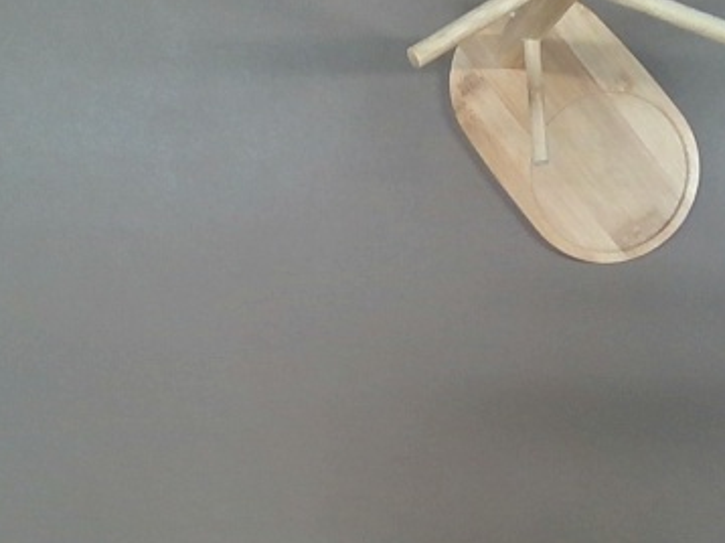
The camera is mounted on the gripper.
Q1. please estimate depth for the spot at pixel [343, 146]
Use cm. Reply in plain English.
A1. About 60.8 centimetres.

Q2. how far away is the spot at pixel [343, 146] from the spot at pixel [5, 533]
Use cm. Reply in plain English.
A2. I'd say 42.3 centimetres.

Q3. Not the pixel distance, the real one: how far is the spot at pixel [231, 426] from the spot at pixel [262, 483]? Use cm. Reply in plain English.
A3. Just about 5.3 centimetres.

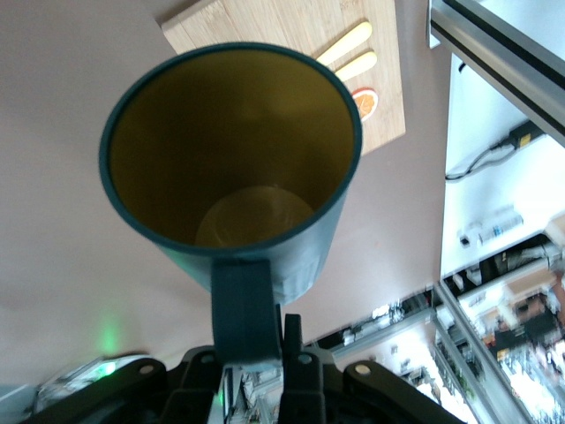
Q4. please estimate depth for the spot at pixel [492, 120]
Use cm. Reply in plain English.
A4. About 66.0 centimetres.

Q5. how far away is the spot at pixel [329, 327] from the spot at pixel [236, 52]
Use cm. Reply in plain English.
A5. I'd say 141.4 centimetres.

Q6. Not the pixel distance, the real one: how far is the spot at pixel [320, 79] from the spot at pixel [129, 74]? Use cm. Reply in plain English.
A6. Just about 32.1 centimetres.

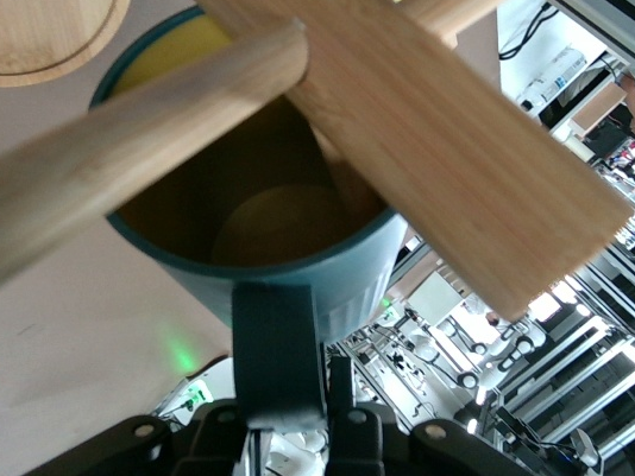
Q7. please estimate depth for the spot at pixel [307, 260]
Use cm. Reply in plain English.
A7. About 8.8 centimetres.

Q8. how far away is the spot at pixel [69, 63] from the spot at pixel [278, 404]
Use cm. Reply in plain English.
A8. I'd say 29.8 centimetres.

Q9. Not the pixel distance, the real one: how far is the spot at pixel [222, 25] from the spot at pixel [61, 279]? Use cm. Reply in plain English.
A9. Just about 50.4 centimetres.

